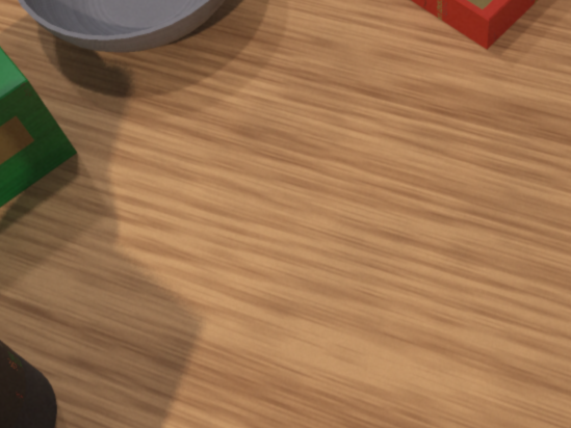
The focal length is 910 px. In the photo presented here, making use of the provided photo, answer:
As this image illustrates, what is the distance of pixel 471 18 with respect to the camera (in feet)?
1.675

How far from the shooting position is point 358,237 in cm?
48.2

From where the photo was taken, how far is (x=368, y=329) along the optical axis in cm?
45.8

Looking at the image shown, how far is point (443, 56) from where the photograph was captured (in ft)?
1.726

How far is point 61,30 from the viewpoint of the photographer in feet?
1.693

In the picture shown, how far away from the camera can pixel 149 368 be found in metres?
0.466

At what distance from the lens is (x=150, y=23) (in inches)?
22.23

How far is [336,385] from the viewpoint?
1.467ft

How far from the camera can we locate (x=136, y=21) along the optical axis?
1.861 ft
